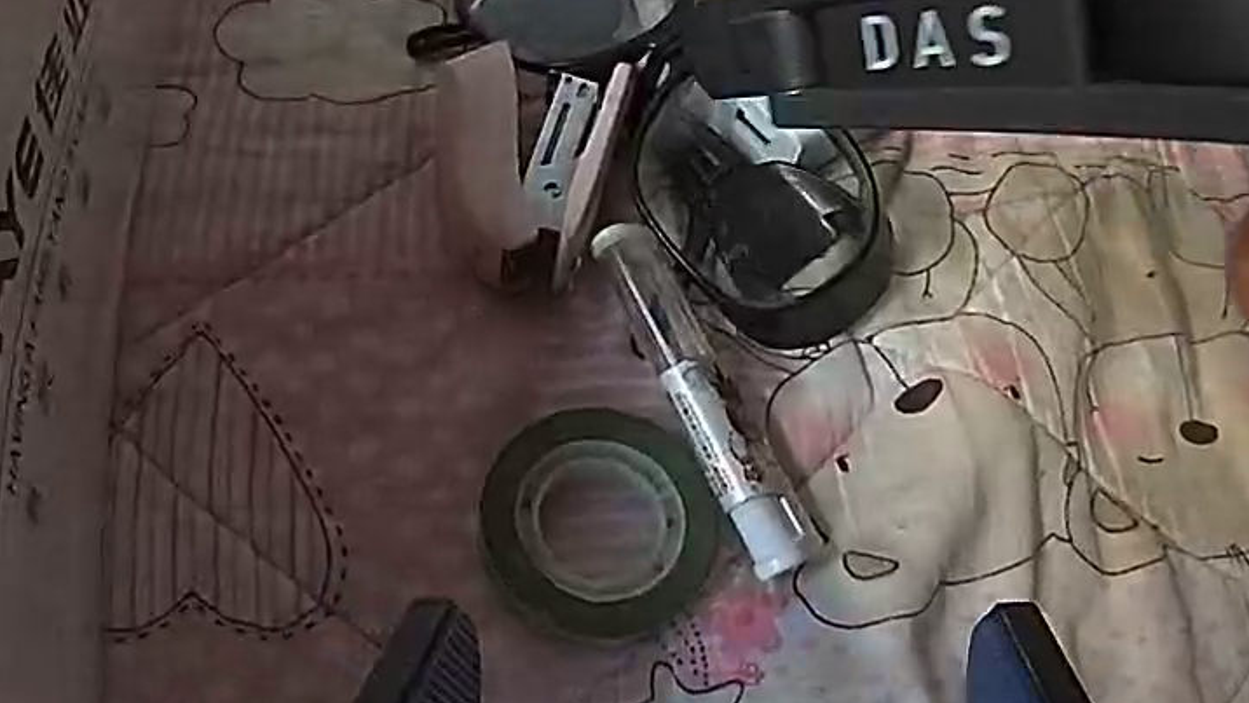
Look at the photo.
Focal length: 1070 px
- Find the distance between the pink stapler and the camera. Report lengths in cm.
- Around 23.4 centimeters.
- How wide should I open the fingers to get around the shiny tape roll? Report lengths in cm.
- Around 4.8 centimeters.
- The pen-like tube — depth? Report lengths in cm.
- Around 21.6 centimeters.
